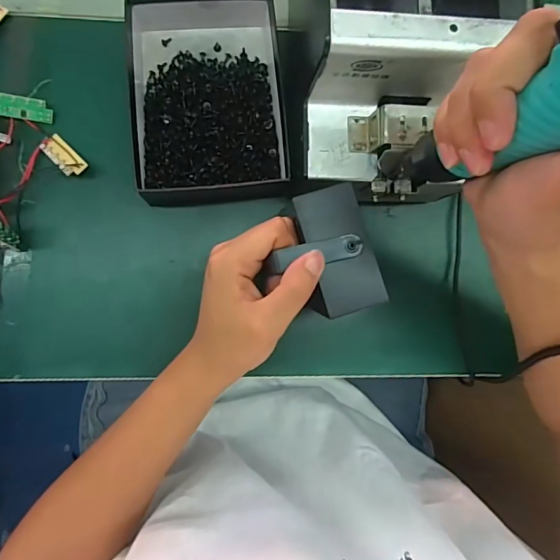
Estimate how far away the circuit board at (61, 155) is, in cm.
34.4
